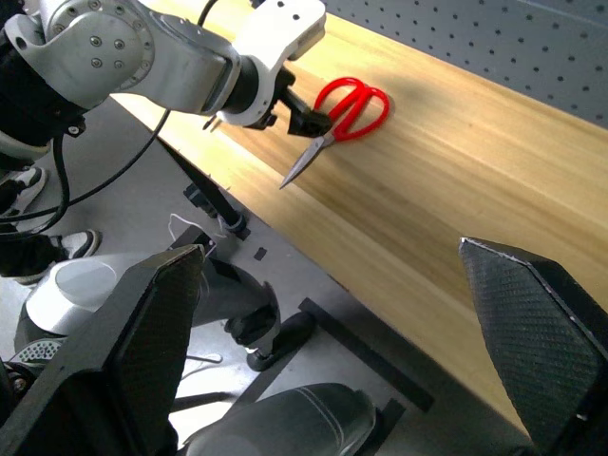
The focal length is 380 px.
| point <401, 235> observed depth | 37.0 centimetres |
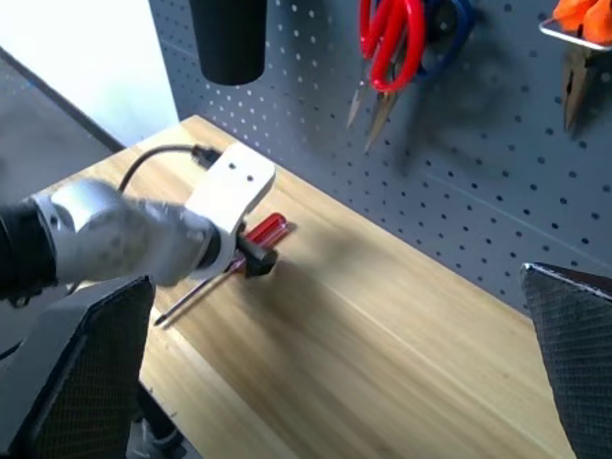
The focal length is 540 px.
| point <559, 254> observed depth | 44.7 centimetres |
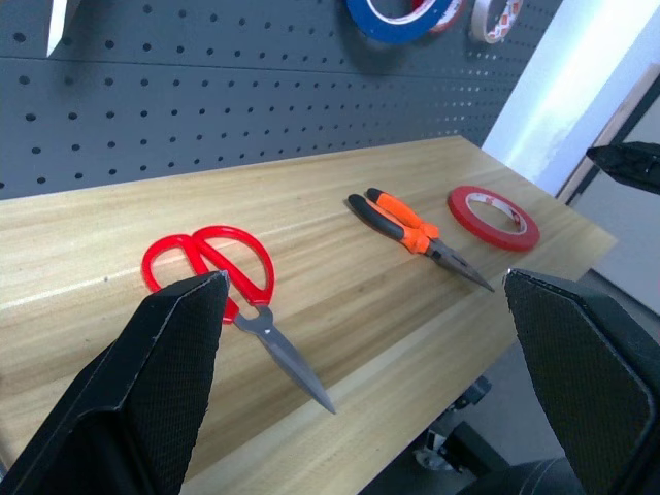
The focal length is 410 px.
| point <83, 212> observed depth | 31.0 centimetres |
